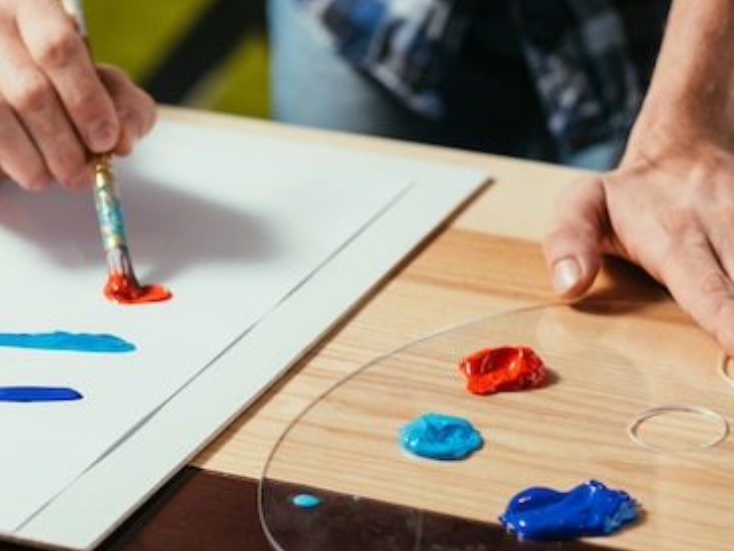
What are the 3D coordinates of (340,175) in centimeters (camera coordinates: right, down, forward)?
(-2, -6, 117)

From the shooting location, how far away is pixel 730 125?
111 centimetres

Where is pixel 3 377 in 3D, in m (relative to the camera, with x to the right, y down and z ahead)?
(-0.18, 0.05, 0.92)

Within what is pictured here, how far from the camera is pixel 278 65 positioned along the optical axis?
1.62 metres

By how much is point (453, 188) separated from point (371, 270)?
0.13 metres

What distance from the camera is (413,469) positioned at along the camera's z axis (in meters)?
0.85

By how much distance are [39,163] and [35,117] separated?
3cm

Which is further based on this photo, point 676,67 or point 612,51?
point 612,51

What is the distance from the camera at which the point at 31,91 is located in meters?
1.08

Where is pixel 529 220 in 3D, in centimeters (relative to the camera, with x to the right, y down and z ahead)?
(10, -3, 111)

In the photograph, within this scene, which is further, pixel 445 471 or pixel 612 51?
pixel 612 51

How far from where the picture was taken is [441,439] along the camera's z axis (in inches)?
34.2

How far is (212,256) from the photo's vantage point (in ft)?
3.48

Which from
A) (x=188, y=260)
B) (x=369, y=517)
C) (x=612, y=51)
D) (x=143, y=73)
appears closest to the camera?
(x=369, y=517)

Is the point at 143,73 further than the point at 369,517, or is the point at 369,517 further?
the point at 143,73

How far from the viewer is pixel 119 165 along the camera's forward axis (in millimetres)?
1185

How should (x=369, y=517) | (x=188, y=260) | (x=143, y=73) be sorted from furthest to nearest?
1. (x=143, y=73)
2. (x=188, y=260)
3. (x=369, y=517)

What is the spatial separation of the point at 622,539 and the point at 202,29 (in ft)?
6.46

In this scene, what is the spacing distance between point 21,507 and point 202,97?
2.62 metres

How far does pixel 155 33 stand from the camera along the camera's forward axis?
11.9 feet

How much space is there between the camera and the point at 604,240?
1.06 meters

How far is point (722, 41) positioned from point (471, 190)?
0.58ft

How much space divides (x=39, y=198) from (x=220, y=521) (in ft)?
1.27
